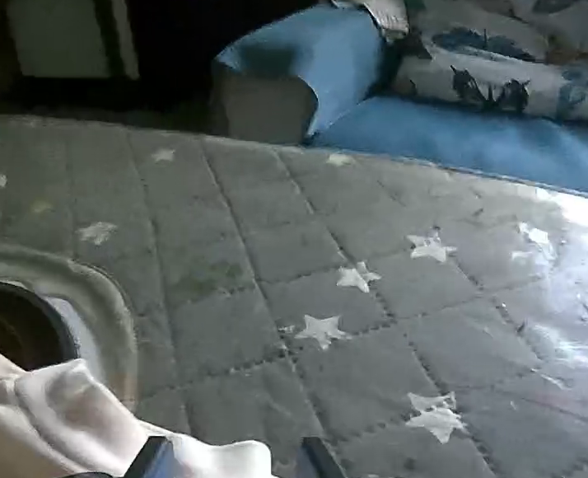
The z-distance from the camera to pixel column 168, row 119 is 2375 millimeters.
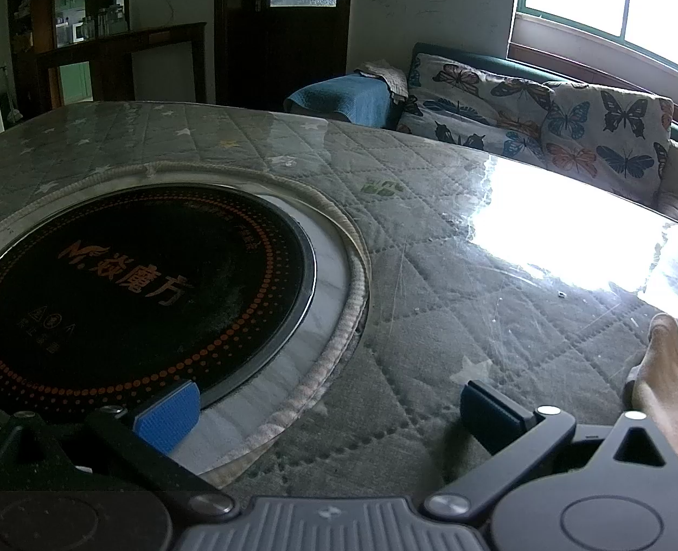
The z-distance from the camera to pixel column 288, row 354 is 177 millimeters.
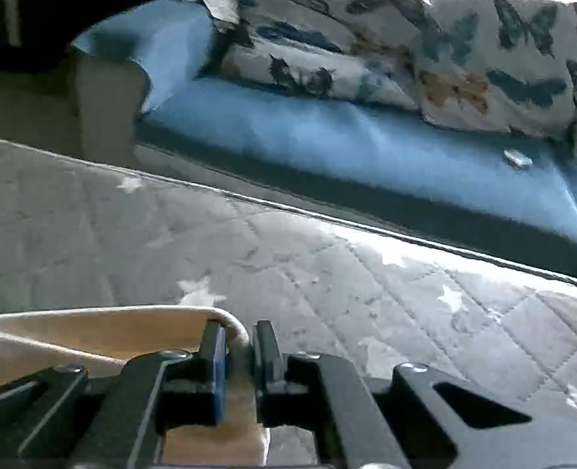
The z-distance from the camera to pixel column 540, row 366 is 268 millimeters.
